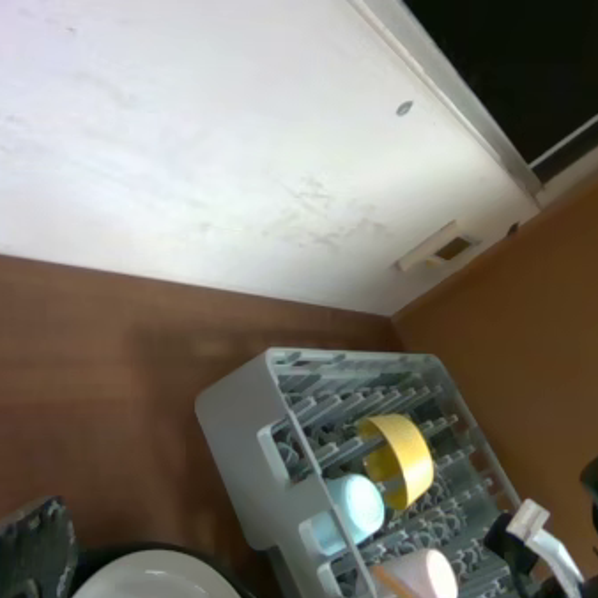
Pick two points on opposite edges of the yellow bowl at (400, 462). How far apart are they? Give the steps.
Actual size ≈ 10.5 cm
Edges: (375, 416), (416, 498)
Size in the image = √((416 - 375)² + (498 - 416)²) = 92 px
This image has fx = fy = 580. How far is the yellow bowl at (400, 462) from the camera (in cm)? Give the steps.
Distance from the camera = focal length × actual size / size in the image = 580 × 10.5 / 92 = 66.2 cm
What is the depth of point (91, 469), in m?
0.46
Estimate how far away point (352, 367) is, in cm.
75.6
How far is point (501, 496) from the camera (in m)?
0.91
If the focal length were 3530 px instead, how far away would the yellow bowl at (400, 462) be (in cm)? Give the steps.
Distance from the camera = focal length × actual size / size in the image = 3530 × 10.5 / 92 = 402.9 cm
